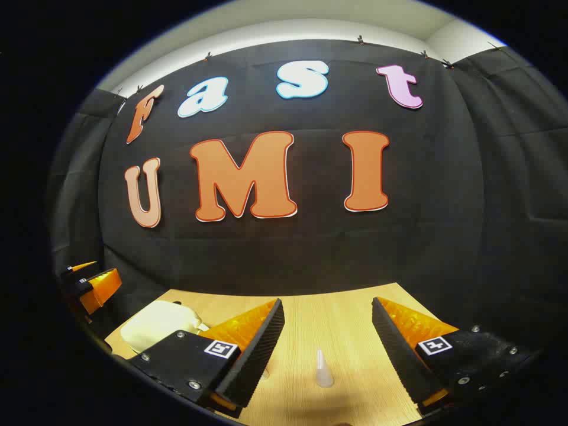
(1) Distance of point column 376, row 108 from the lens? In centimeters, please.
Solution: 54.7cm
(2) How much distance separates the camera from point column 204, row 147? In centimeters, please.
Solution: 59.5cm
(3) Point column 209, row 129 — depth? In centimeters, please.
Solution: 58.6cm
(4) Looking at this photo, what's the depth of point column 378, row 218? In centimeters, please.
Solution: 61.0cm
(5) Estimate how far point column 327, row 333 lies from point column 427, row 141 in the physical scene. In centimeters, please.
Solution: 87.5cm
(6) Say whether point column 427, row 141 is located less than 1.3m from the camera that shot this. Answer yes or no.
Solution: yes
